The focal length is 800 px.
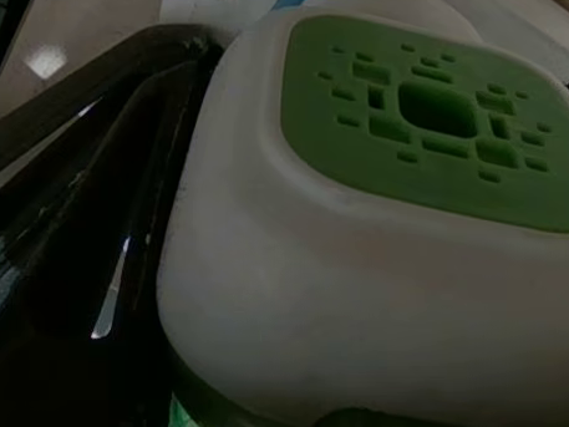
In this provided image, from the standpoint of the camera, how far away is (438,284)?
3.03 inches

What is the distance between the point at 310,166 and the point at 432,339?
0.067ft

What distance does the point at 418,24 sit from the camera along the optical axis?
0.455 ft

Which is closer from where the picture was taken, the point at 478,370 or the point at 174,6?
the point at 478,370

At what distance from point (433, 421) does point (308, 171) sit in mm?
27

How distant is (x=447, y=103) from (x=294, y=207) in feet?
0.089

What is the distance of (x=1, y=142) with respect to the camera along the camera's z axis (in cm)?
14.7

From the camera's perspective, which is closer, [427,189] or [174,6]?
[427,189]

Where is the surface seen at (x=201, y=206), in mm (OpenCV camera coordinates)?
(-8, -1, 82)

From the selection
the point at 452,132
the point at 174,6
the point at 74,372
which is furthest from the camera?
the point at 174,6

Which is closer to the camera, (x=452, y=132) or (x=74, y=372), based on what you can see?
(x=74, y=372)

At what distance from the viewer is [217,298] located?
0.079 metres

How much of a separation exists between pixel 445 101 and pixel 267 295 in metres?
0.034

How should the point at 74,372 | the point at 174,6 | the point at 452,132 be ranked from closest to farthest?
the point at 74,372 → the point at 452,132 → the point at 174,6

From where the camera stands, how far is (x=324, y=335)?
3.03 inches

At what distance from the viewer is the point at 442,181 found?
0.270ft

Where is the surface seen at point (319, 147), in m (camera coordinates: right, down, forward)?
(0.004, -0.007, 0.082)

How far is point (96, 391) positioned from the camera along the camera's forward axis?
73 mm

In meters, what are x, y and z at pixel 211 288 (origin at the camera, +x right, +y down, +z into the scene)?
(-0.007, 0.007, 0.079)

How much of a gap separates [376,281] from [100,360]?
0.026 metres

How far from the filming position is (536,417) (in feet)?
0.264

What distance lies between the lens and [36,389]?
7.2 cm
